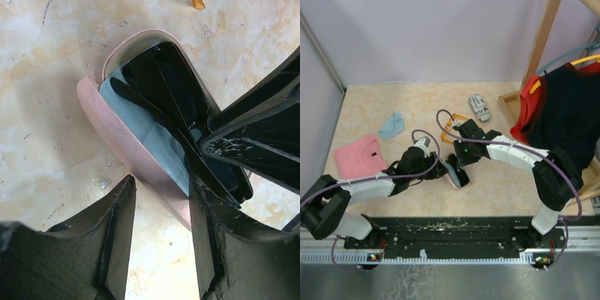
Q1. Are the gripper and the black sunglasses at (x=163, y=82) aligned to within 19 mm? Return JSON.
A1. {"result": false}

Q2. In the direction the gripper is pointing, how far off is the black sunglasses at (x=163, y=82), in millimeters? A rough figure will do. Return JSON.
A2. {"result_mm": 57}

